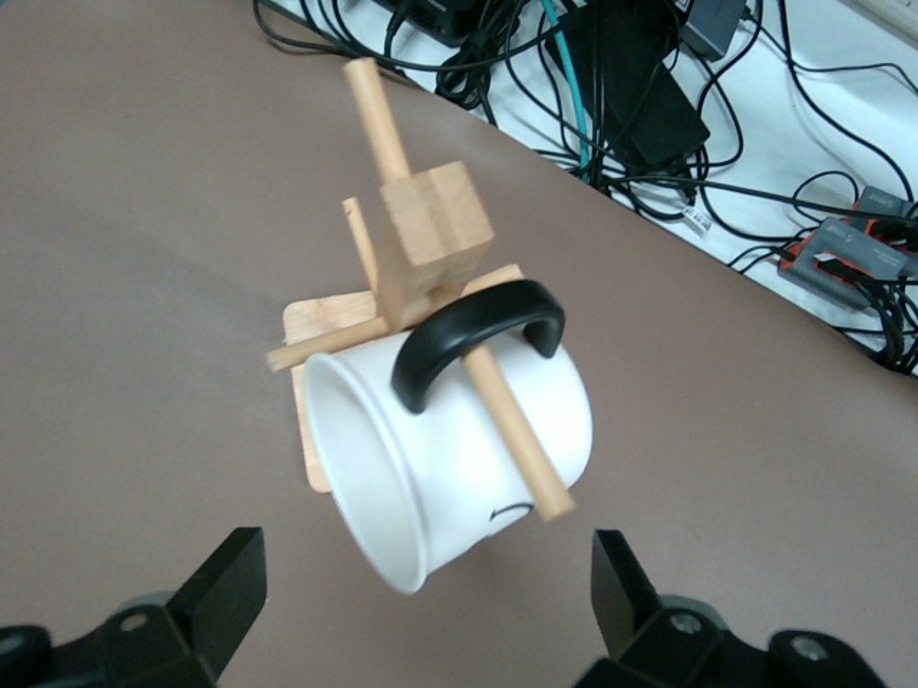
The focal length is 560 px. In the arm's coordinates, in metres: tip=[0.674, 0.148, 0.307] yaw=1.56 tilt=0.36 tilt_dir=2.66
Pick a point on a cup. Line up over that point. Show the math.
Cup: at (425, 483)
Going straight down, the gripper lands at: (422, 551)
Gap right in the picture ≈ 0.000 m
Gap up in the picture ≈ 0.022 m
Picture right, in the arm's axes = (cos(yaw), sin(yaw)) = (cos(1.56), sin(1.56)) = (0.011, 1.000)
Picture up, in the arm's axes = (-sin(yaw), cos(yaw)) = (-1.000, 0.011)
Move = gap right · picture right + gap up · picture up = 0.000 · (0.011, 1.000) + 0.022 · (-1.000, 0.011) = (-0.022, 0.000) m
Target = tip + move = (0.674, 0.148) + (-0.022, 0.000) = (0.652, 0.148) m
Distance to move = √((-0.022)² + 0.000²) = 0.022 m
Already lined up (within 0.02 m)? 0.022 ≥ 0.02, so no
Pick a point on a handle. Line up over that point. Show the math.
Handle: at (505, 307)
Going straight down, the gripper lands at: (422, 551)
Gap right in the picture ≈ 0.022 m
Gap up in the picture ≈ 0.074 m
Picture right, in the arm's axes = (cos(yaw), sin(yaw)) = (cos(1.56), sin(1.56)) = (0.011, 1.000)
Picture up, in the arm's axes = (-sin(yaw), cos(yaw)) = (-1.000, 0.011)
Move = gap right · picture right + gap up · picture up = 0.022 · (0.011, 1.000) + 0.074 · (-1.000, 0.011) = (-0.074, 0.023) m
Target = tip + move = (0.674, 0.148) + (-0.074, 0.023) = (0.600, 0.171) m
Distance to move = √((-0.074)² + 0.023²) = 0.077 m
Already lined up (within 0.02 m)? 0.077 ≥ 0.02, so no
